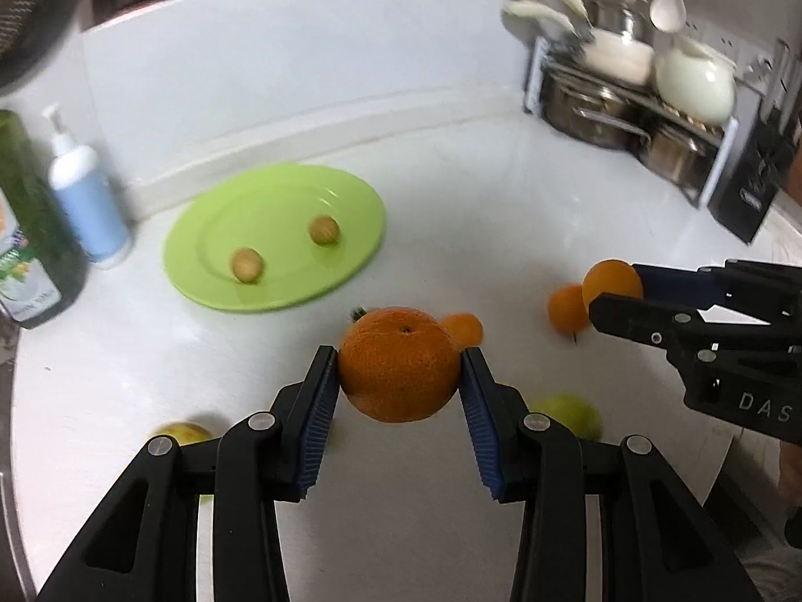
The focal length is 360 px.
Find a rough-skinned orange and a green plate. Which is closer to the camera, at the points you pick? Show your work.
Rough-skinned orange: at (399, 363), depth ≈ 10.2 cm
Green plate: at (276, 237), depth ≈ 32.7 cm
Comparison: 10.2 < 32.7
Closer to the camera: rough-skinned orange
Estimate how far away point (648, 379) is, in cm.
22.1
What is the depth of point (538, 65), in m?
0.56
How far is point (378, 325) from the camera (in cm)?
11.2
